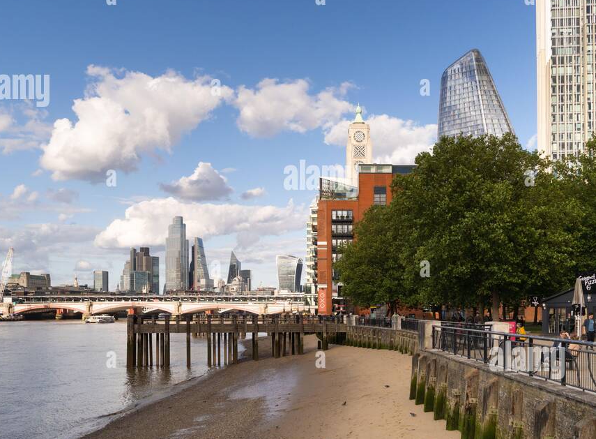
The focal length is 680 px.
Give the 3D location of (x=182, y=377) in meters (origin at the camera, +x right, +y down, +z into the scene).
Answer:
(-8.69, 11.93, 52.10)

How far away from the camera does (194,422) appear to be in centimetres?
2831

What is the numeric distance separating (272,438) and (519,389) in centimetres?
1002

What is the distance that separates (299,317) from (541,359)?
5162cm

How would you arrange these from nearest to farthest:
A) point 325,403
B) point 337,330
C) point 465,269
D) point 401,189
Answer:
point 325,403
point 465,269
point 401,189
point 337,330

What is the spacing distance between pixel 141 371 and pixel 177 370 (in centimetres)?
317

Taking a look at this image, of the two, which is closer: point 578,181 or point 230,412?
point 230,412

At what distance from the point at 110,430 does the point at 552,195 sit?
3498cm

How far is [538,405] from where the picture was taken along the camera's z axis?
14.0 metres

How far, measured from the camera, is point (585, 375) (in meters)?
13.2

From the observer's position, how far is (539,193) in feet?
157

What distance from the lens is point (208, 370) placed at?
5637cm

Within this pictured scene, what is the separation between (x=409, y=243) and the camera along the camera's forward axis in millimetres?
52975

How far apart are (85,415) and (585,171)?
1620 inches

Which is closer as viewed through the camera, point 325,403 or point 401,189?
point 325,403

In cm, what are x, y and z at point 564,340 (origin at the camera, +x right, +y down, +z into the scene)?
(541, 244, 1366)

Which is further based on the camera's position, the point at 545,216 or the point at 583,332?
the point at 545,216

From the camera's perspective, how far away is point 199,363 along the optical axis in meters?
65.6

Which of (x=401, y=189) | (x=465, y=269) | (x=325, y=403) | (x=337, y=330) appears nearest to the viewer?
(x=325, y=403)

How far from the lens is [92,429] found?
94.7 ft

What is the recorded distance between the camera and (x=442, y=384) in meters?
22.5

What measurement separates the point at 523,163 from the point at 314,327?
87.5 ft

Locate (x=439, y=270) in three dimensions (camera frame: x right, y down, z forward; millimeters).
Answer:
(9365, 3366, 44808)
